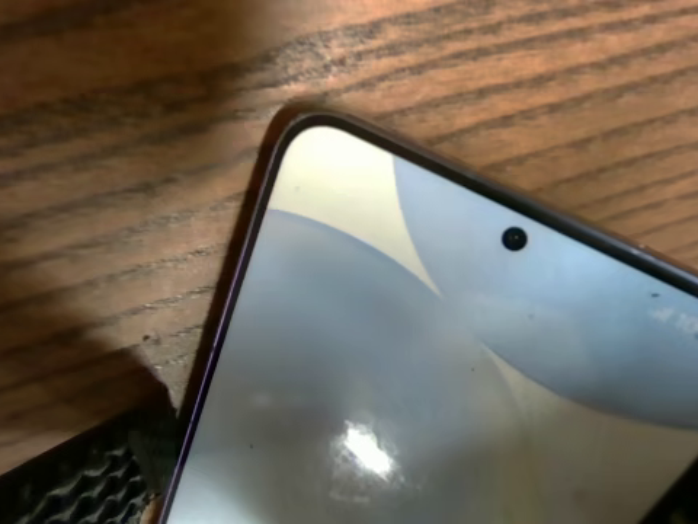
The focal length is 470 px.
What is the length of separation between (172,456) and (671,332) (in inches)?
3.66

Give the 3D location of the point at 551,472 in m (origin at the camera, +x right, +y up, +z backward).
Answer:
(0.034, -0.036, -0.078)

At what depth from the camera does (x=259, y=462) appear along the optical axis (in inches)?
3.84

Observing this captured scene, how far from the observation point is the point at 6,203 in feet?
0.228

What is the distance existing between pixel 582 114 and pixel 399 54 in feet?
0.139

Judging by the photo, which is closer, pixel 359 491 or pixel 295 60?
pixel 295 60

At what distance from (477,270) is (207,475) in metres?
0.072

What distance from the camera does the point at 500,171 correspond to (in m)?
0.093

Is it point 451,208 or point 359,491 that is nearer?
point 451,208

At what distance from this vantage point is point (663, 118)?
9.9cm

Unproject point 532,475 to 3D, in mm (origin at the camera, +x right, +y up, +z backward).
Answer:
(32, -37, -80)

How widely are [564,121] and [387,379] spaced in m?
0.061

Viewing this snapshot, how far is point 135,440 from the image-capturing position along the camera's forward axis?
0.083m

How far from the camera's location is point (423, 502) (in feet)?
0.303

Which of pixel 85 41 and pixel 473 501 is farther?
pixel 473 501

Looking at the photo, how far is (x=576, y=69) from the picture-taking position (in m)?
0.086

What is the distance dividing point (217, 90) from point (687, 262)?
133 millimetres

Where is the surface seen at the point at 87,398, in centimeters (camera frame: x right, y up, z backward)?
(-4.9, -2.6, -9.1)

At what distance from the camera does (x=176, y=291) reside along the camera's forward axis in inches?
3.35

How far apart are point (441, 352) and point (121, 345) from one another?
0.057 metres

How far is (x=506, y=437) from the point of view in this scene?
3.14 inches
